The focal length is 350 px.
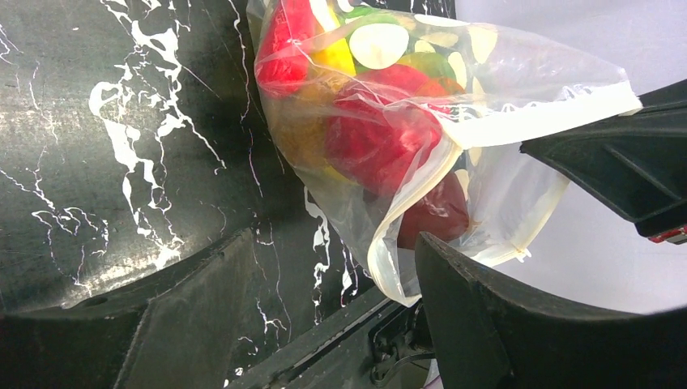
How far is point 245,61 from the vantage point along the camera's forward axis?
0.875 ft

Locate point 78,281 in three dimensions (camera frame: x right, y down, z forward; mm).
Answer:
(-140, 45, 188)

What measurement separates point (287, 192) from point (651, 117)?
0.237 m

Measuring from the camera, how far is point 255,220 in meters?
0.275

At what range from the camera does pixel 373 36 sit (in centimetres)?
19.2

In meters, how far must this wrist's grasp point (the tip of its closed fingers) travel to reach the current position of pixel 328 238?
0.191

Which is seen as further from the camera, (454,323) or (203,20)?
(203,20)

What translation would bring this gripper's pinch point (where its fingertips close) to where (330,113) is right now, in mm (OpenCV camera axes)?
(-1, -63, 37)

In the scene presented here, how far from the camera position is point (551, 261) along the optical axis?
0.605m

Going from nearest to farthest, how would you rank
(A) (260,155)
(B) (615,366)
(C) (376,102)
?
(B) (615,366), (C) (376,102), (A) (260,155)

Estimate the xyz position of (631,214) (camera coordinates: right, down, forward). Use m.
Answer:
(0.162, 0.009, 0.190)

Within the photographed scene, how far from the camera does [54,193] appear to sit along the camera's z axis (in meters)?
0.180

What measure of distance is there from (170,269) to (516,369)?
90mm

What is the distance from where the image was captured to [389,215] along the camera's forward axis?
0.507ft

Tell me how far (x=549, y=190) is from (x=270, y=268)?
0.207 meters

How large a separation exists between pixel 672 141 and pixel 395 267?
0.146 m

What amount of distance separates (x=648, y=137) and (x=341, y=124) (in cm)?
14.9

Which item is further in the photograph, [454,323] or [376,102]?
[376,102]

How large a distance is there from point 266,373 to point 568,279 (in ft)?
1.792

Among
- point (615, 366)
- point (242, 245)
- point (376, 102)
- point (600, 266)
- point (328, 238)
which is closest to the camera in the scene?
point (615, 366)

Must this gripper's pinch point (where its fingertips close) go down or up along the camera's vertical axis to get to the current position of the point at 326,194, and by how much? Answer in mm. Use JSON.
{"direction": "up", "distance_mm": 20}

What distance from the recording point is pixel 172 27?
225 mm

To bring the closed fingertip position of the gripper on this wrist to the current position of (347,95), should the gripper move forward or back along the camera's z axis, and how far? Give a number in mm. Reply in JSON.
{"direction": "forward", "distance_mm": 24}

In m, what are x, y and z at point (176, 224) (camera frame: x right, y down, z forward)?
(-0.105, 0.018, 0.228)

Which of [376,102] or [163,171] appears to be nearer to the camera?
[376,102]

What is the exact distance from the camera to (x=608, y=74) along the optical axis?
0.485ft

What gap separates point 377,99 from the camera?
0.162 metres
